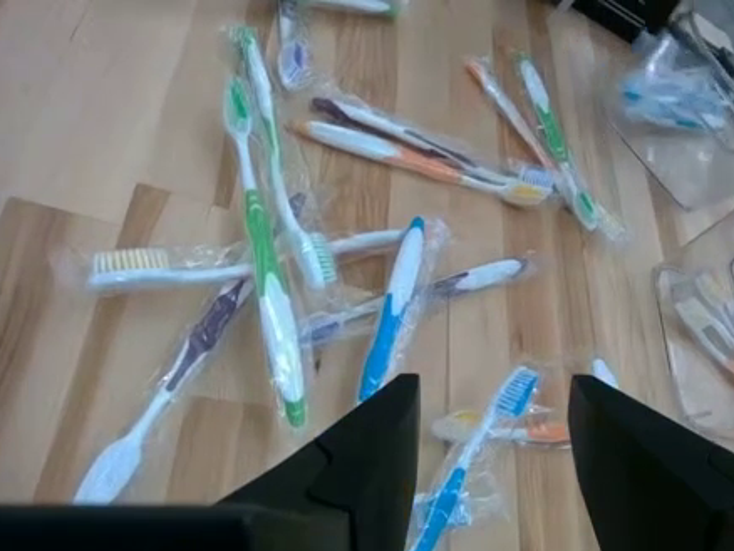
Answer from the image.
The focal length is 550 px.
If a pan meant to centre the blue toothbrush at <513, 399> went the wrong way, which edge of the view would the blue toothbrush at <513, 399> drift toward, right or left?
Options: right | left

right

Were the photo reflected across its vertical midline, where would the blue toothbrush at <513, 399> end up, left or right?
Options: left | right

left

